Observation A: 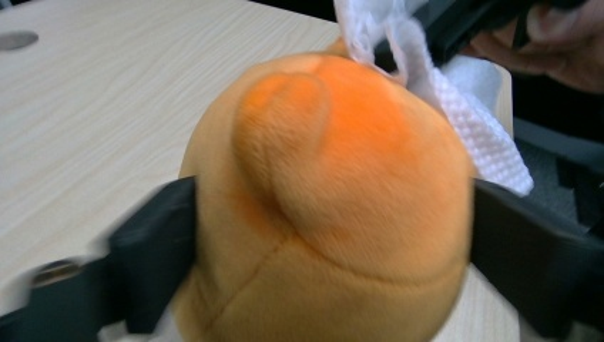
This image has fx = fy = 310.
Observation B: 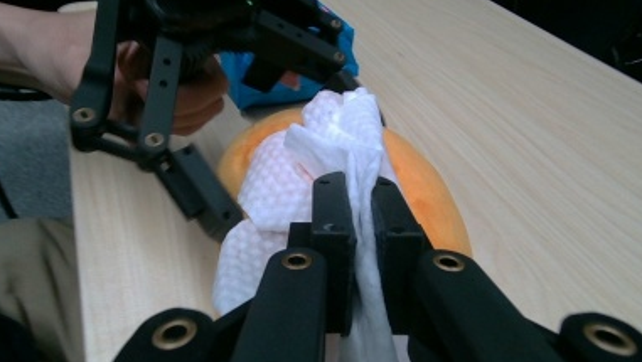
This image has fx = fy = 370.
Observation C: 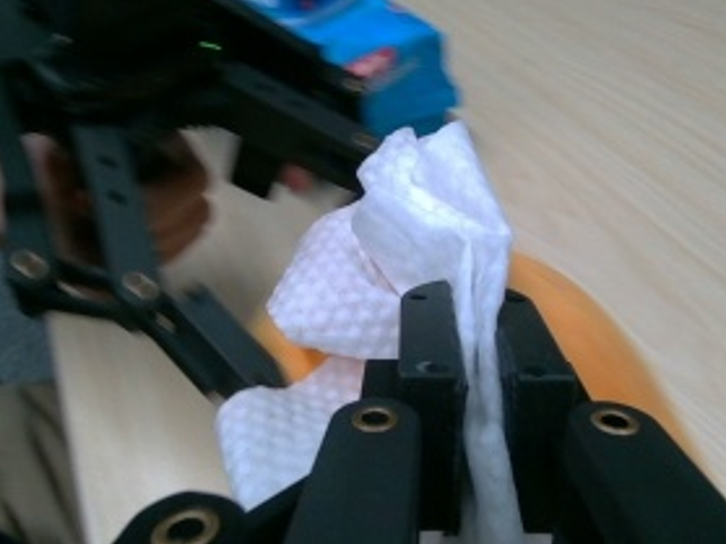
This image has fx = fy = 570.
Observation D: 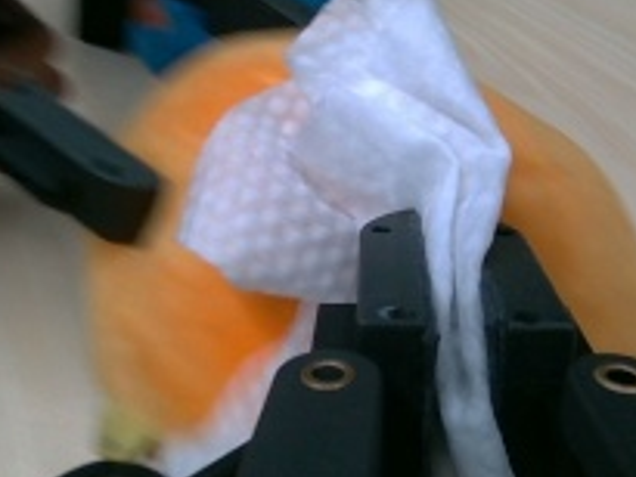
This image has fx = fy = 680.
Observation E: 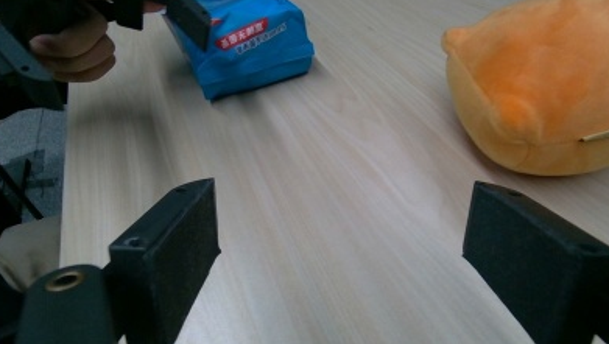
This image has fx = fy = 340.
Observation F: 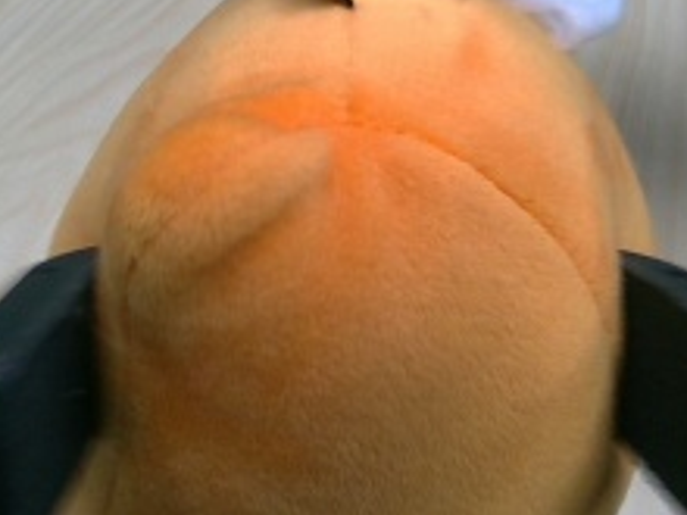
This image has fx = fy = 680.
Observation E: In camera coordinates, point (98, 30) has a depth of 243 millimetres.
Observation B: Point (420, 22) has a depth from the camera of 496 millimetres.
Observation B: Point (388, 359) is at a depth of 74 millimetres.
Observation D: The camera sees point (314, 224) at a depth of 119 millimetres.
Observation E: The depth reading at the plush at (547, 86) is 182 millimetres.
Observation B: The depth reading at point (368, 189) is 97 millimetres.
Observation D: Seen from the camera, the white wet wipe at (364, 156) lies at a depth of 114 millimetres.
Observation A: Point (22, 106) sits 265 millimetres from the camera.
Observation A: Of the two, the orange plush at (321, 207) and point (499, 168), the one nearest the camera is the orange plush at (321, 207).
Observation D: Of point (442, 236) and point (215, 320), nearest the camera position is point (442, 236).
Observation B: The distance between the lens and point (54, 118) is 1217 millimetres.
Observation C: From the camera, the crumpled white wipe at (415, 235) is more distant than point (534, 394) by 40 millimetres.
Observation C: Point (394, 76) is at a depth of 302 millimetres.
